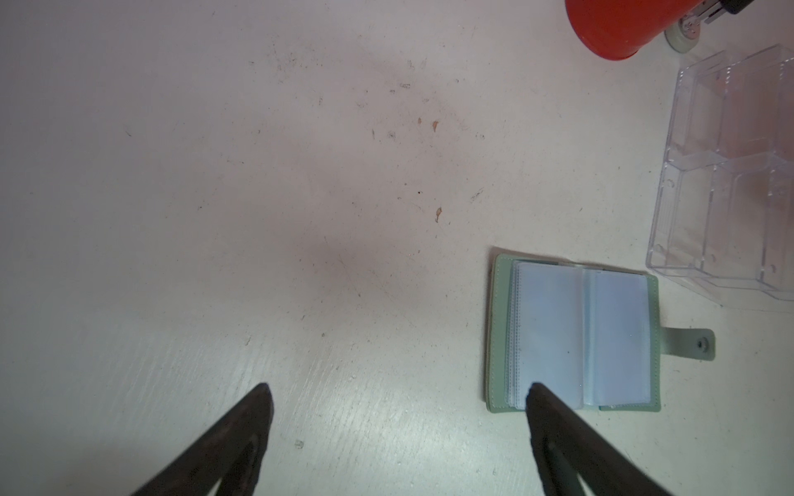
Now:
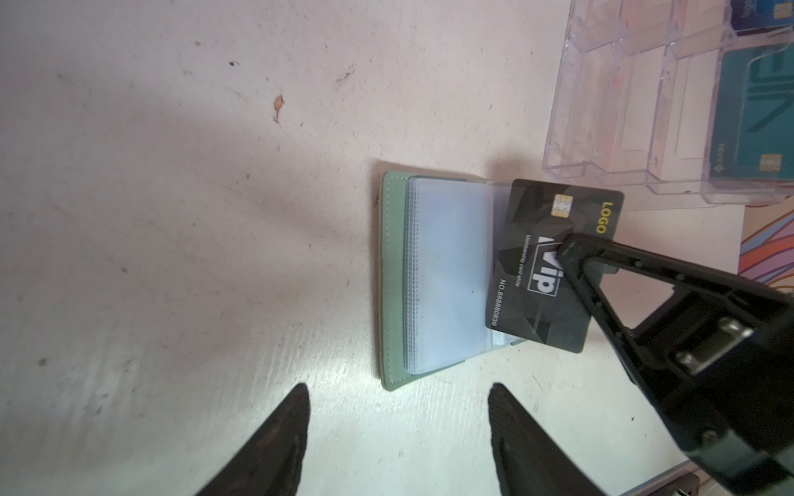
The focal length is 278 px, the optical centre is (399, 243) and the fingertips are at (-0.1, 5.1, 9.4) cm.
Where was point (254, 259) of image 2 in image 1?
[416, 299]
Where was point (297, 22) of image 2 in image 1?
[453, 168]
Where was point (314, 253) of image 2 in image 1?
[448, 301]
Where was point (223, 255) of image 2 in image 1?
[401, 294]
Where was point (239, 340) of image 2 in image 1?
[401, 346]
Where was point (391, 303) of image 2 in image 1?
[496, 345]
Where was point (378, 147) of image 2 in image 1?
[493, 237]
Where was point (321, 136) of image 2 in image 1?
[459, 230]
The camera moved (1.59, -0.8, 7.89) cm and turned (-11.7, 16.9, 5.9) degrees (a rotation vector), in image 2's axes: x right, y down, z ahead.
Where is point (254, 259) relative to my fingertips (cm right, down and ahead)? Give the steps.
In image 1: (416, 299)
Lens distortion: small
Without the rotation = (416, 299) rotated by (11.7, -16.9, -5.9) degrees = (336, 244)
Shift in x = 336 - 254 = 82 px
Pixels from centre = 336 - 399 = -63 px
Depth = (focal length · move right - pixels from centre · move ahead) / shift = (278 · 1.59 - (-63) · 7.89) / 82 = (442.02 - (-497.07)) / 82 = 939.09 / 82 = 11.5 cm
Right of the camera = (x - centre x) · depth / focal length = (254 - 399) · 11.5 / 278 = -6.0 cm
Down from the camera = (y - centre y) · depth / focal length = (259 - 243) · 11.5 / 278 = 0.7 cm
Offset = (right, down, depth) - fingertips = (-6.0, 0.7, 11.5) - (-0.1, 5.1, 9.4) = (-5.9, -4.4, 2.1) cm
Between the fingers? no
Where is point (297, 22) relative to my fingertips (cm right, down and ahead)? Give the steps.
In image 1: (453, 168)
Lens distortion: small
Without the rotation = (453, 168) rotated by (11.7, -16.9, -5.9) degrees = (359, 102)
Shift in y = 102 - 22 = 80 px
Pixels from centre = 102 - 243 = -141 px
Depth = (focal length · move down - pixels from centre · move ahead) / shift = (278 · (-0.8) - (-141) · 7.89) / 80 = (-222.4 - (-1112.49)) / 80 = 890.09 / 80 = 11.1 cm
Right of the camera ≈ -4.1 cm
Down from the camera ≈ -8.3 cm
Offset = (right, down, depth) - fingertips = (-4.1, -8.3, 11.1) - (-0.1, 5.1, 9.4) = (-4.0, -13.4, 1.7) cm
Between the fingers? no
